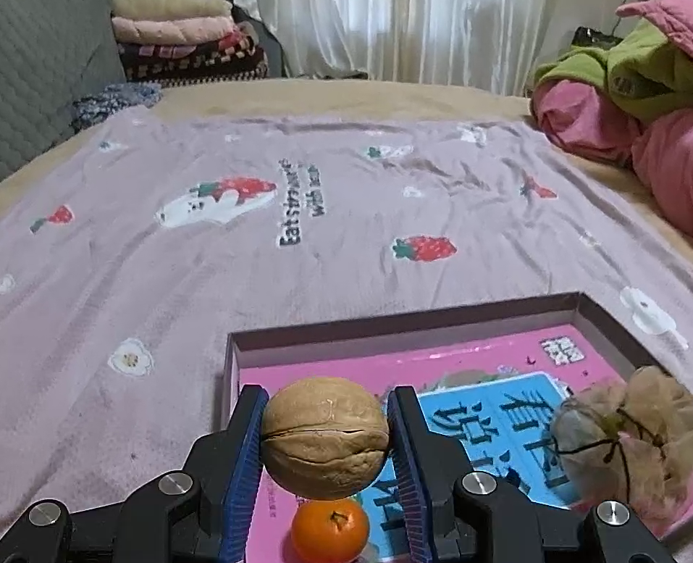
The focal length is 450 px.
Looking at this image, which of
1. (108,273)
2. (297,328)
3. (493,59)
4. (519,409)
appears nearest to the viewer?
(519,409)

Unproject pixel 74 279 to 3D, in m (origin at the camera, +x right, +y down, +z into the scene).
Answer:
(-0.265, -0.002, 0.380)

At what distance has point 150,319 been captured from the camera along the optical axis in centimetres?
34.4

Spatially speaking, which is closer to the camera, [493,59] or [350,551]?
[350,551]

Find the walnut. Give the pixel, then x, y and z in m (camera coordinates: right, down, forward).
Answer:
(324, 437), at (-0.005, 0.035, 0.097)

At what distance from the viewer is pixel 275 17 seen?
2.259 metres

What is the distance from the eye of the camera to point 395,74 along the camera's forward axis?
257.7 centimetres

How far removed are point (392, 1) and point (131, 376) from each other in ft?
8.999

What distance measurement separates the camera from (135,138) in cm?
76.1

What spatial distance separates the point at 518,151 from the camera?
78.2 cm

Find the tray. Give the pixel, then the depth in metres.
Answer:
(593, 308), 0.347 metres

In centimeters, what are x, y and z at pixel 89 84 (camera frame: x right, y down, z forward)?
(-81.2, -62.9, 115.2)

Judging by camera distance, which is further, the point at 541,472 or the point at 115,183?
the point at 115,183

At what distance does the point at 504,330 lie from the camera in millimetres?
353

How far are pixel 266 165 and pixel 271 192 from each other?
106 millimetres

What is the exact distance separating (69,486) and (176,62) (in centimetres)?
178.4

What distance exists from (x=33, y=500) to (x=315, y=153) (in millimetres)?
633

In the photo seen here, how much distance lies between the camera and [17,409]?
244 millimetres

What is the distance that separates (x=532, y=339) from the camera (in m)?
0.347
